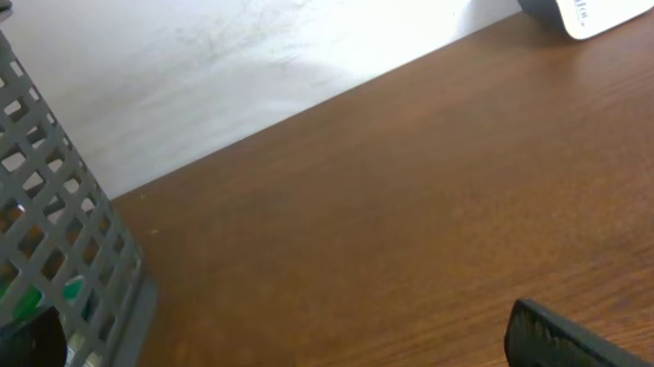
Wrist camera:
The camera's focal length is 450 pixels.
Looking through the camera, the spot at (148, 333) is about 39 centimeters away.
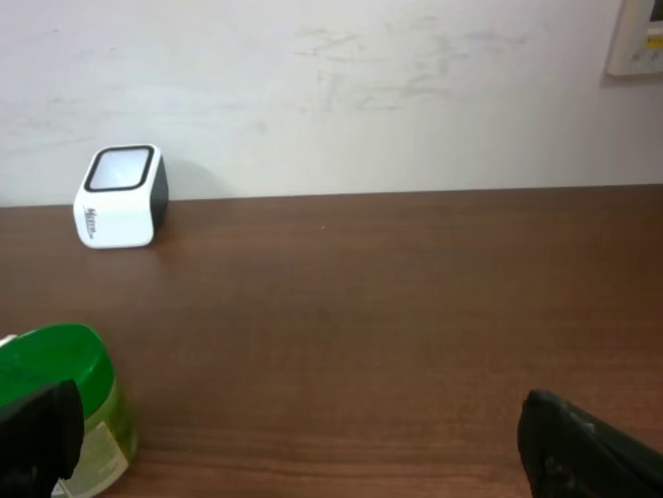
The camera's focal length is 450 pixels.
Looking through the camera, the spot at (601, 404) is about 31 centimeters away.
